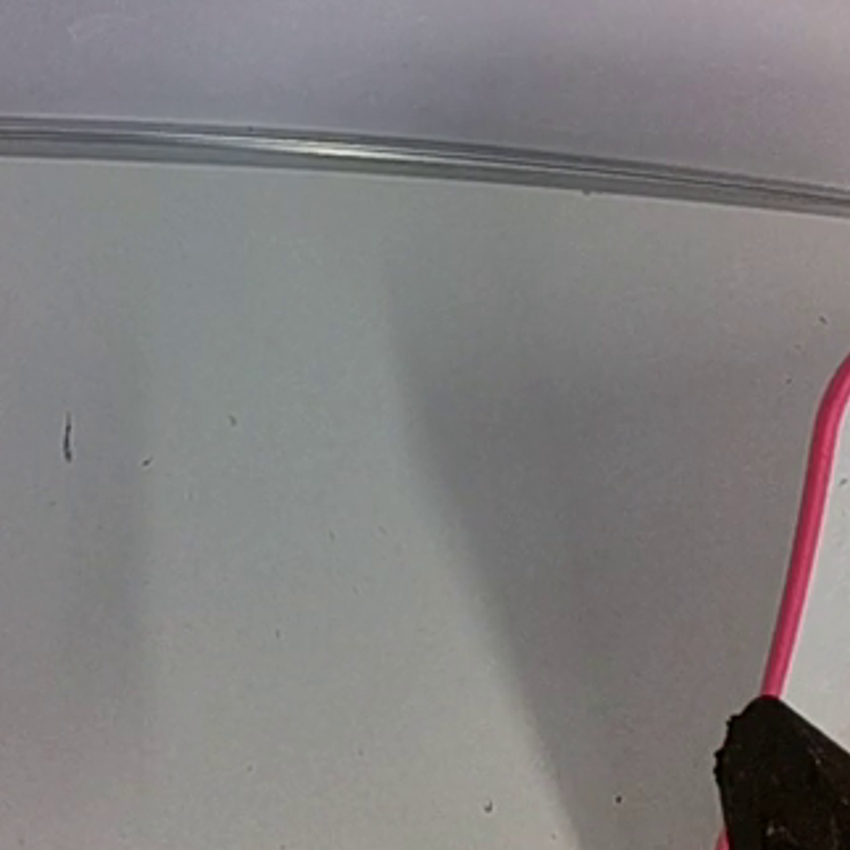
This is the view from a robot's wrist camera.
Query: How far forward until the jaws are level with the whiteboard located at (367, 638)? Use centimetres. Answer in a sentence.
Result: The forward offset of the whiteboard located at (367, 638) from the gripper's fingertips along the tool axis is 22.4 centimetres.
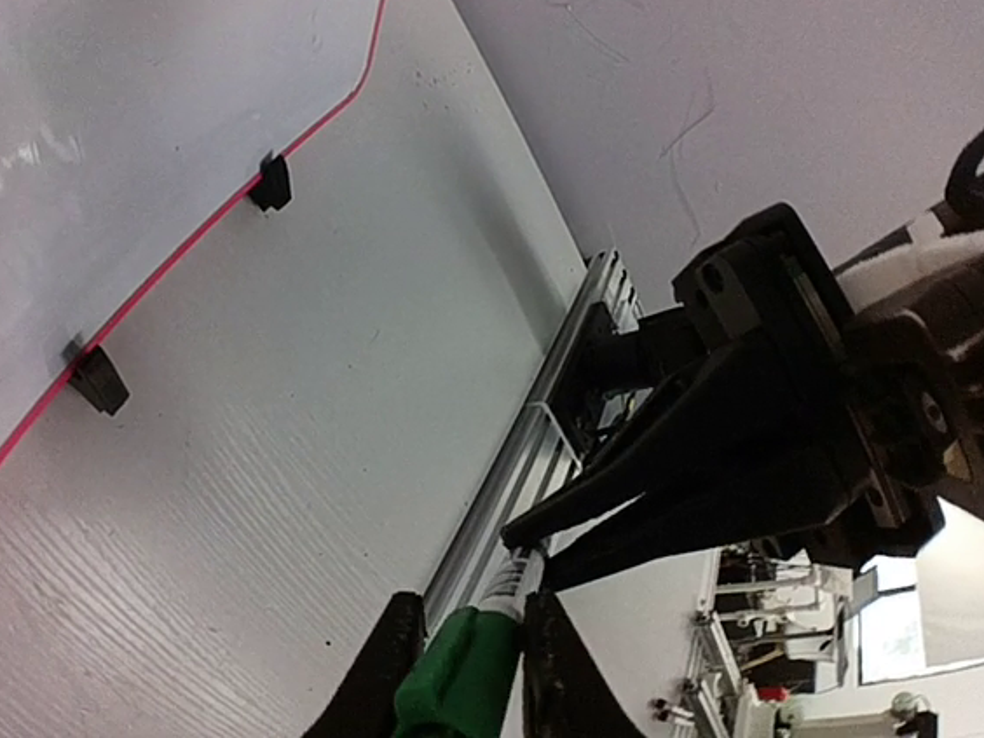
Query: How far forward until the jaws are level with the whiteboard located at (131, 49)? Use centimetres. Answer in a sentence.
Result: The forward offset of the whiteboard located at (131, 49) from the gripper's fingertips along the tool axis is 12.5 centimetres.
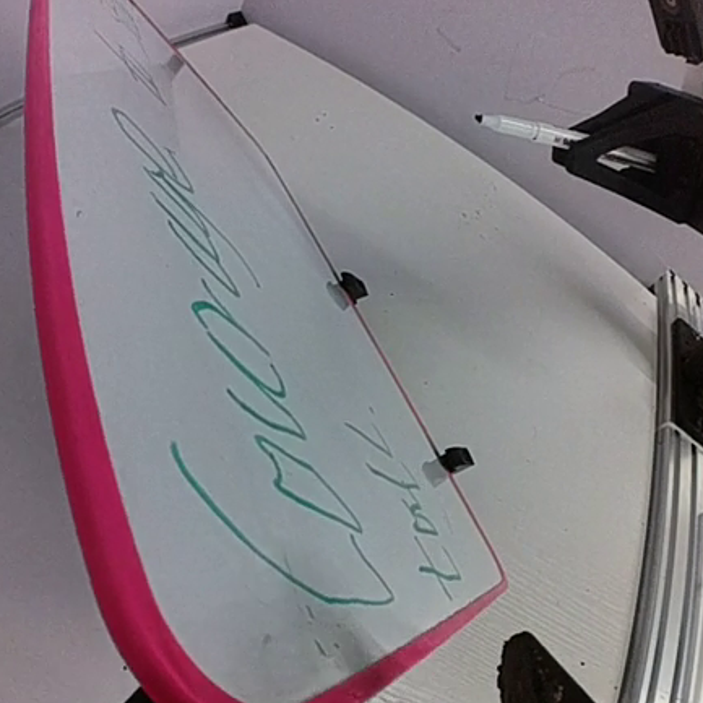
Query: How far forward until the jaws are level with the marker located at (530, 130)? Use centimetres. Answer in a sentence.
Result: The forward offset of the marker located at (530, 130) from the gripper's fingertips along the tool axis is 19.4 centimetres.
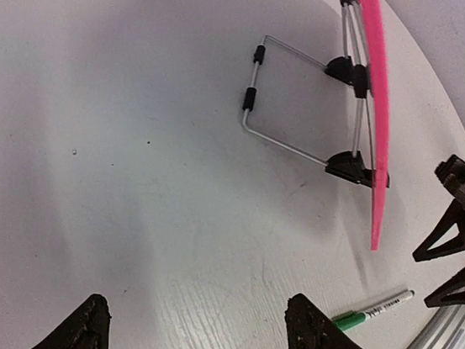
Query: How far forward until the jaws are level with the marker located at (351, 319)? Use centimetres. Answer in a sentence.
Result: The forward offset of the marker located at (351, 319) from the gripper's fingertips along the tool axis is 7.9 centimetres.
